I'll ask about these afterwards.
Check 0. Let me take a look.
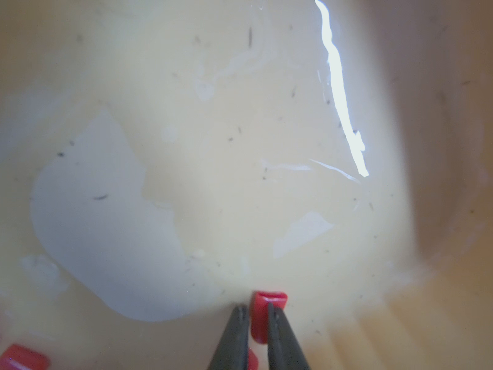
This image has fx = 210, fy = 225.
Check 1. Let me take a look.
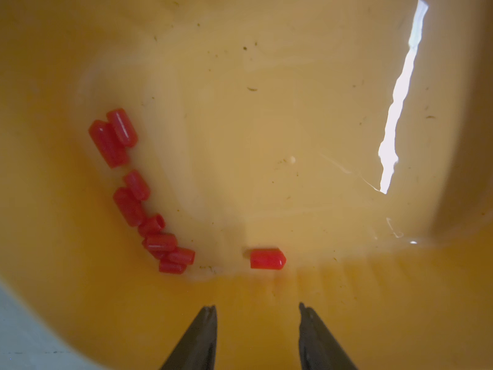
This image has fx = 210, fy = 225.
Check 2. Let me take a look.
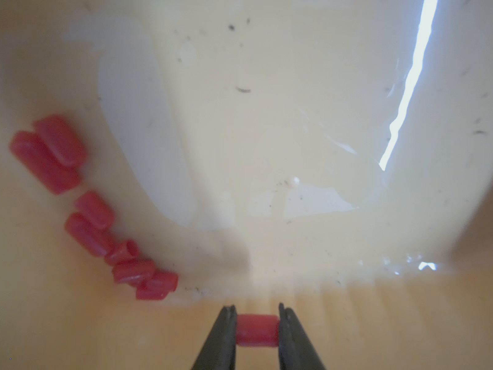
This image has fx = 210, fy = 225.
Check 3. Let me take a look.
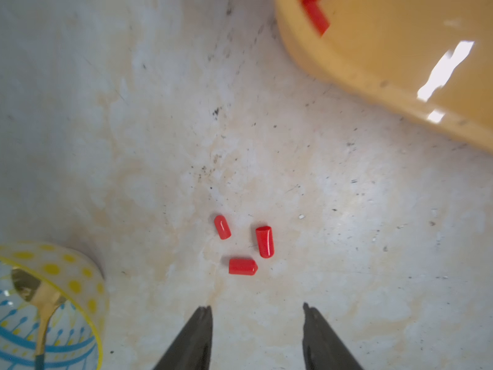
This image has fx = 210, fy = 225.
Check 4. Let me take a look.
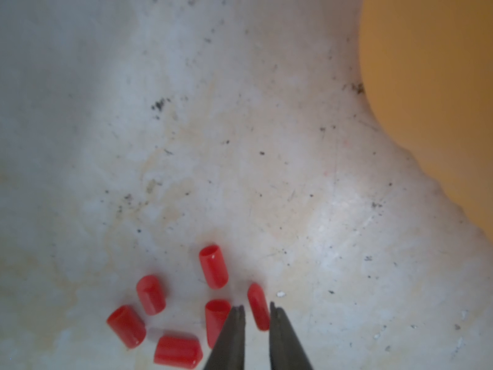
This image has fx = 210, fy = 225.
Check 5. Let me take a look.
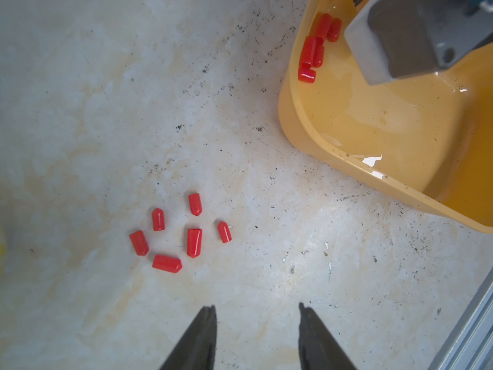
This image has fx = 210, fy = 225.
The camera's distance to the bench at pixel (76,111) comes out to 16.9 cm.
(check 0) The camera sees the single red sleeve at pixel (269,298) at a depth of 8.2 cm.
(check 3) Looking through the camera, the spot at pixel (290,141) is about 14.1 cm away.
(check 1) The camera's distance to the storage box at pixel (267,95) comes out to 10.2 cm.
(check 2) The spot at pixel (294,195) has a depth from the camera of 9.0 cm.
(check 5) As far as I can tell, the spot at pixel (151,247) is 18.1 cm from the camera.
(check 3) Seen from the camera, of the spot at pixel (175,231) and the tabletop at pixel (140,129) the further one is the spot at pixel (175,231).
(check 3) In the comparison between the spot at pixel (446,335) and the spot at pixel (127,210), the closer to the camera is the spot at pixel (127,210).
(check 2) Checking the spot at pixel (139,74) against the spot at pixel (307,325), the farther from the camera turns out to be the spot at pixel (307,325).
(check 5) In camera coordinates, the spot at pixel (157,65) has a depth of 17.9 cm.
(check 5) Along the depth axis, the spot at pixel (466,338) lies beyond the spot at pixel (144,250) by 7.4 cm.
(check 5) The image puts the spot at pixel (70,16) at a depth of 16.8 cm.
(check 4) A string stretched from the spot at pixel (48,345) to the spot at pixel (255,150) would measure 14.7 cm.
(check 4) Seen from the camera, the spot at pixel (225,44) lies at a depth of 7.2 cm.
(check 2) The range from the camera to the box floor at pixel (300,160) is 8.1 cm.
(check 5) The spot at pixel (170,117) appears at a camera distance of 18.1 cm.
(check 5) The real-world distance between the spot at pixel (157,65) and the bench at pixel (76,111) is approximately 7.3 cm.
